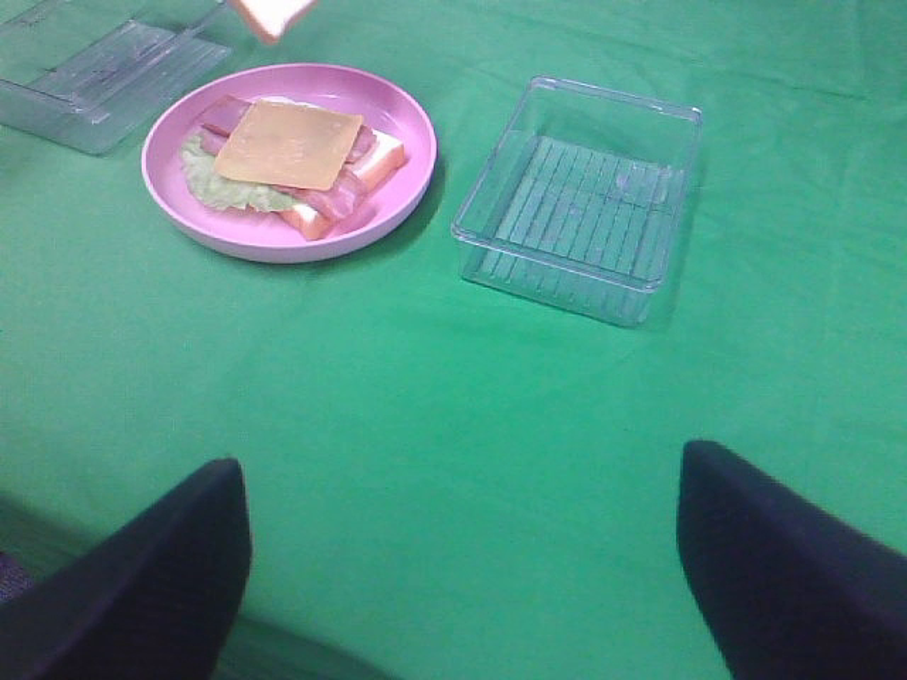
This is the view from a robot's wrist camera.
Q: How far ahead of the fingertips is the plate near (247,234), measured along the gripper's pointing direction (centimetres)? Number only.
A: 36.9
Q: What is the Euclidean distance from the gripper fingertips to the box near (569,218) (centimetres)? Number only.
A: 41.4
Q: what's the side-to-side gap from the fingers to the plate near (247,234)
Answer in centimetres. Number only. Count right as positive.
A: -13.1
